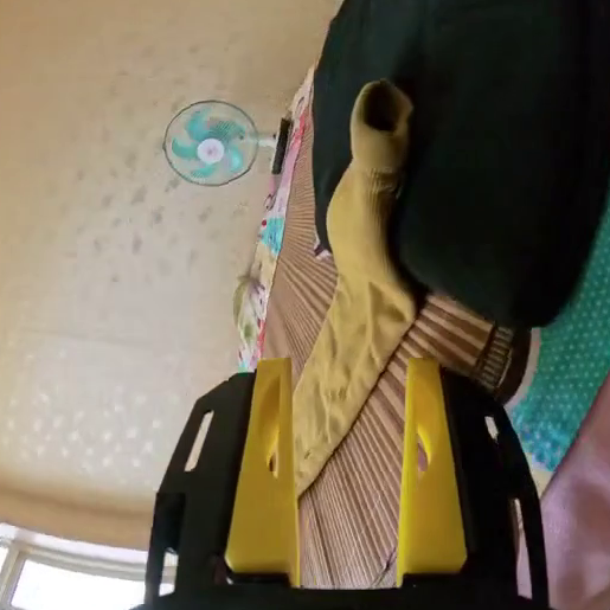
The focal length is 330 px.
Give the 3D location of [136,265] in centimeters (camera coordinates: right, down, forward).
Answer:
(-81.7, -21.3, 152.6)

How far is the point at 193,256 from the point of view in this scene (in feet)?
5.160

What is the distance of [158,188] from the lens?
1.467 metres

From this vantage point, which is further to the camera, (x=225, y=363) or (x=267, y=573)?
(x=225, y=363)

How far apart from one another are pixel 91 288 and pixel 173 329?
0.475 meters

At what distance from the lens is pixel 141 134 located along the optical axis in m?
1.380

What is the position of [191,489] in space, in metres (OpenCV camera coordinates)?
(-0.028, 0.042, 0.068)

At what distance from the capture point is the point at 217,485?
0.225ft

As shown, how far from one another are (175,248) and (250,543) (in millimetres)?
1644

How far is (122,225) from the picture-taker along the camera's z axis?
1.472 metres

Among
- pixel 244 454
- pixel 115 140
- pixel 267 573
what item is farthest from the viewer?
pixel 115 140

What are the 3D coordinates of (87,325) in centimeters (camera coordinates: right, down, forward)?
(-112.4, 5.8, 152.1)

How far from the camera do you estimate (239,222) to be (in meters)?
1.580

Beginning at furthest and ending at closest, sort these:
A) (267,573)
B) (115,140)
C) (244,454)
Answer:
(115,140) → (244,454) → (267,573)

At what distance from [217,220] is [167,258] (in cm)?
29.7

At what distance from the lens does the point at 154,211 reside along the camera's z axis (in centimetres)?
148.8

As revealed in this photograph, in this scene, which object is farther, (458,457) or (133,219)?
(133,219)

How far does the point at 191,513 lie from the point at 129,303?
1.719 m

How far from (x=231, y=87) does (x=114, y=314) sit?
1.214 m

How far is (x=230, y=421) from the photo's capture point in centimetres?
8.7

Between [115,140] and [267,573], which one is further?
[115,140]

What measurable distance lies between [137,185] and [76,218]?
0.348 m

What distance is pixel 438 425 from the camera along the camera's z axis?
0.079 m
